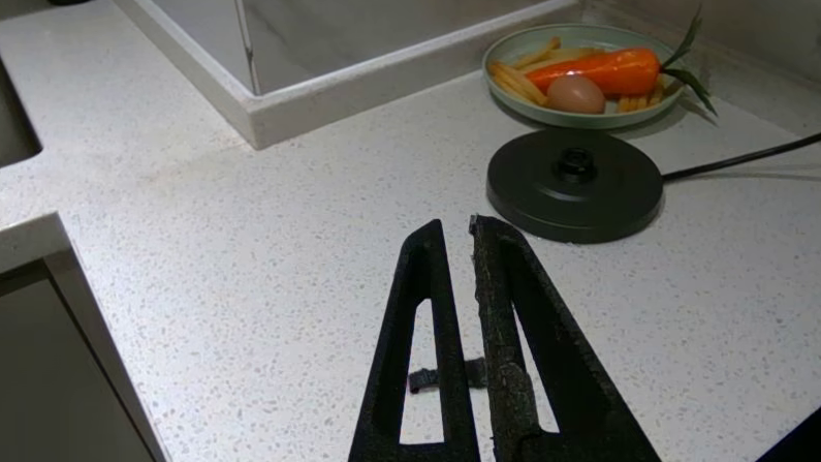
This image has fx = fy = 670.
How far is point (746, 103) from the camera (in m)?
0.632
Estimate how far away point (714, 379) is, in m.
0.409
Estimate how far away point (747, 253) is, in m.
0.492
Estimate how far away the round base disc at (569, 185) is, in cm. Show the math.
True size ~ 13.9 cm
Opposite edges: (487, 179), (662, 193)
Size in pixels = sqrt((662 - 487)**2 + (193 - 179)**2) = 176 px
Depth = focal length * true size / size in pixels = 670 * 13.9 / 176 = 52.9 cm
